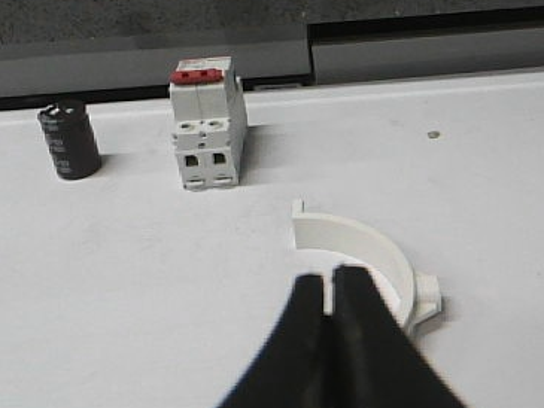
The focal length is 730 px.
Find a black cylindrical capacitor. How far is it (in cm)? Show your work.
Location: (66, 122)
Endpoints: (58, 102), (83, 177)
Span in the image = sqrt((83 - 58)**2 + (177 - 102)**2) = 79 px
Physical span ~ 5.2 cm
Depth = focal length * physical span / span in the image = 730 * 5.2 / 79 = 48.1 cm
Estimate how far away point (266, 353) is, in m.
0.088
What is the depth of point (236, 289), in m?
0.385
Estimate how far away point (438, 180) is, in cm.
45.6
